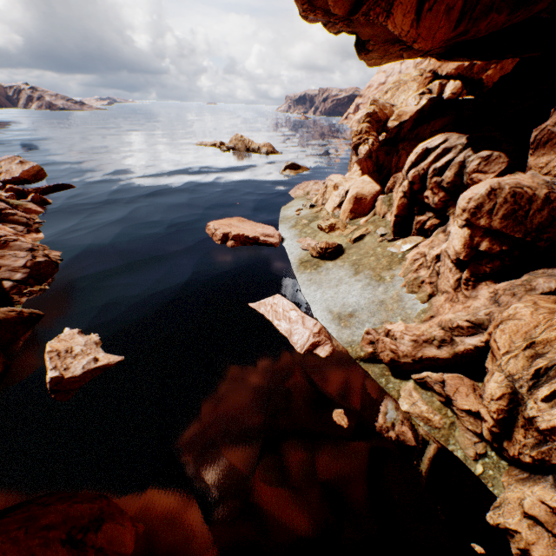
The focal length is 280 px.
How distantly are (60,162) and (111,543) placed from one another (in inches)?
1705

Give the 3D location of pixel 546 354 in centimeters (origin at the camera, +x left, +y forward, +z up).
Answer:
(-546, 566, -157)

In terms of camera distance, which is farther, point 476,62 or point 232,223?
point 476,62

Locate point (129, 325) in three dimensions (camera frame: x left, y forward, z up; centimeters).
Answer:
(575, 1073, -183)

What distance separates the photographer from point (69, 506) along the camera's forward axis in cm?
574

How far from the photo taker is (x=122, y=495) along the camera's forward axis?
6188 mm

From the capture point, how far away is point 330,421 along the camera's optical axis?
7.80 m

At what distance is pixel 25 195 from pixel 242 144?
33.1 metres

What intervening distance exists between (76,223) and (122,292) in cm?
1034

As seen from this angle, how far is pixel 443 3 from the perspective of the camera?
12633mm

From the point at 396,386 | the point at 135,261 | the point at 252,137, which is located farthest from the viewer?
the point at 252,137

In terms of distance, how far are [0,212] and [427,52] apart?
29026 mm

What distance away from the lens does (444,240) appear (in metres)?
10.7

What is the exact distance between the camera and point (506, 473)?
20.7ft

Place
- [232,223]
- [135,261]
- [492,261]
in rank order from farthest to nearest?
[232,223]
[135,261]
[492,261]

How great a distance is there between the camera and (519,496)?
5.63 m

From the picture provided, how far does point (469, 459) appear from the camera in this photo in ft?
23.0

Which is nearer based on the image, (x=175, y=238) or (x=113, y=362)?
(x=113, y=362)

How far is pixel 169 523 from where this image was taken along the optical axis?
5812 mm

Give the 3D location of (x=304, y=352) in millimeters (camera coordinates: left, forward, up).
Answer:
(-944, 9906, -2647)

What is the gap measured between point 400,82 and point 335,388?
89.9 m

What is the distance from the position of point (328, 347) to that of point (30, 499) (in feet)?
27.7

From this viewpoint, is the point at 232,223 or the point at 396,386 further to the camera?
the point at 232,223
